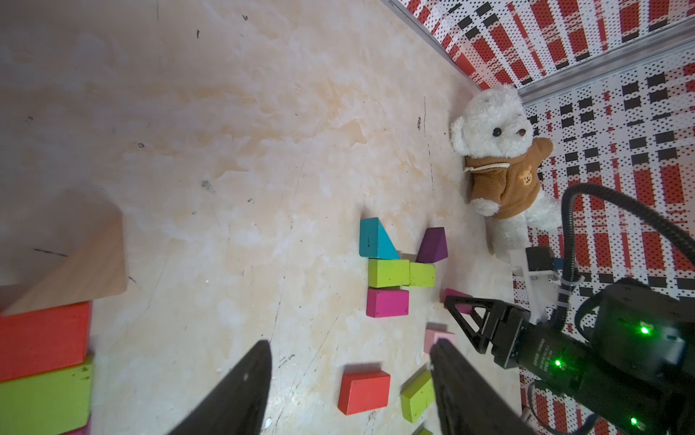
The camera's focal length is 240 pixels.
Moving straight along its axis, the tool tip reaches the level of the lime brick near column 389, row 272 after 0.167 m.
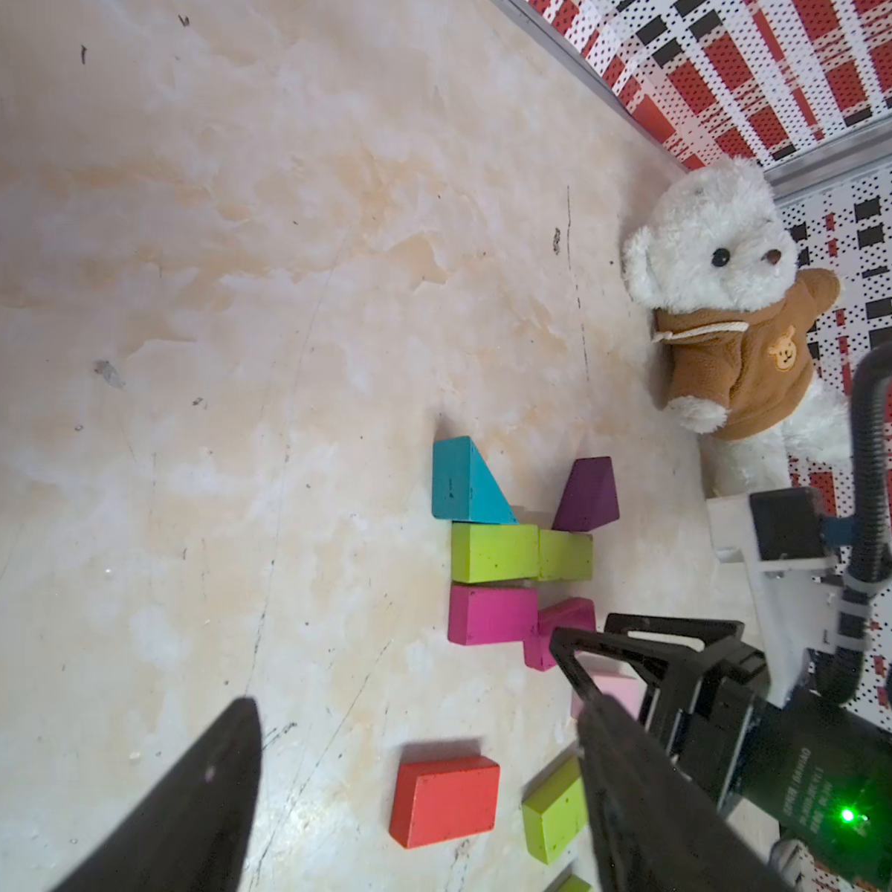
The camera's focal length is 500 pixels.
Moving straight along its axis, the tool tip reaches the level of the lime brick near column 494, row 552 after 0.163 m.
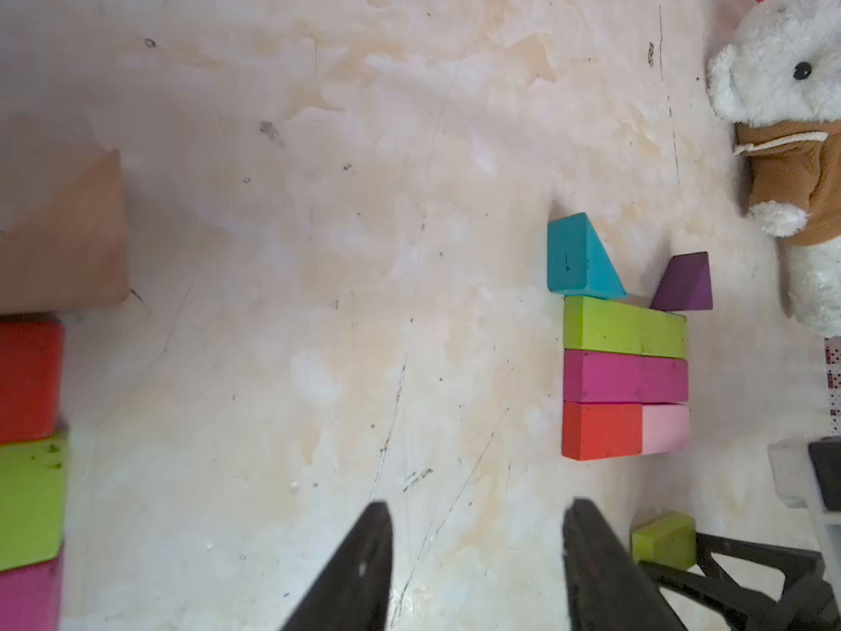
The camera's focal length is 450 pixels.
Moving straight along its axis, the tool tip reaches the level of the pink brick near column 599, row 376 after 0.149 m.
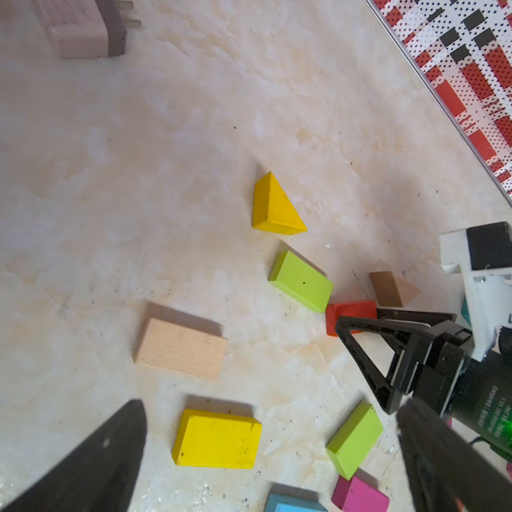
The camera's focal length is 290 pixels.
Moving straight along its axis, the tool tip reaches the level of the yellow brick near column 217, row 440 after 0.066 m.
